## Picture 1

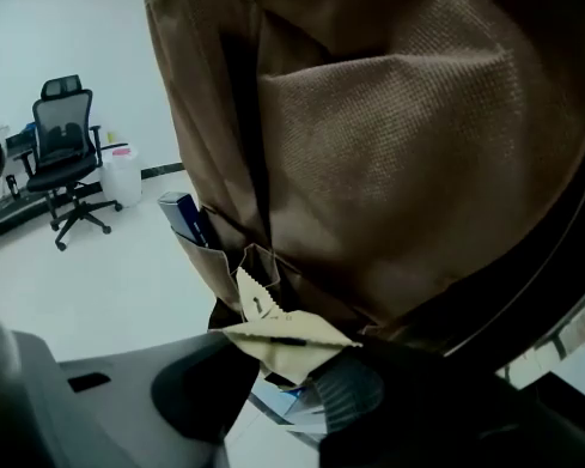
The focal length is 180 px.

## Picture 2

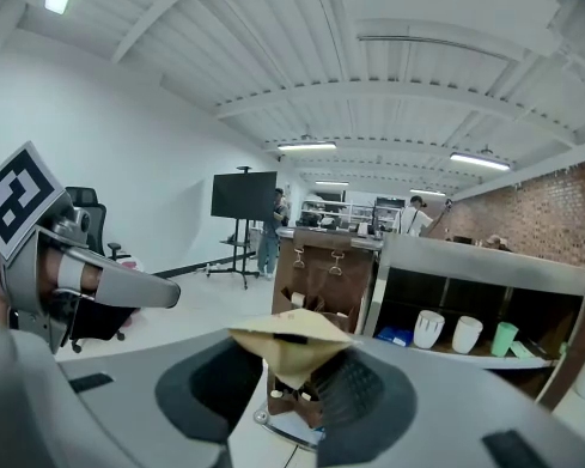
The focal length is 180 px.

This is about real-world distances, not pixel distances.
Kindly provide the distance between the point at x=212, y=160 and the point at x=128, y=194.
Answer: 150.4 centimeters
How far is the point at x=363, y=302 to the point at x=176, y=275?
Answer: 285.2 centimeters
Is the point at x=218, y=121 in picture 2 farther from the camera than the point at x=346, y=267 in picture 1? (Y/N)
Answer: Y
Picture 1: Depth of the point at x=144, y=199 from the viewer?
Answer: 139.1 centimeters
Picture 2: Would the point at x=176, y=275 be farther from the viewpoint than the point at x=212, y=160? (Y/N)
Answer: N
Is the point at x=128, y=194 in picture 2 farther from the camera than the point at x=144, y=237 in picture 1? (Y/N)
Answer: Y
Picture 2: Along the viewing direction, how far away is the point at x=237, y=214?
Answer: 259.8 centimeters
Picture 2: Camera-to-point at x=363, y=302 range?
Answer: 43.8 centimeters
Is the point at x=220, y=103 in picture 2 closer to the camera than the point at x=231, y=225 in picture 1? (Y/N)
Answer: N
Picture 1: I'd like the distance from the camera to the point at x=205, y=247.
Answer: 16.1 centimeters
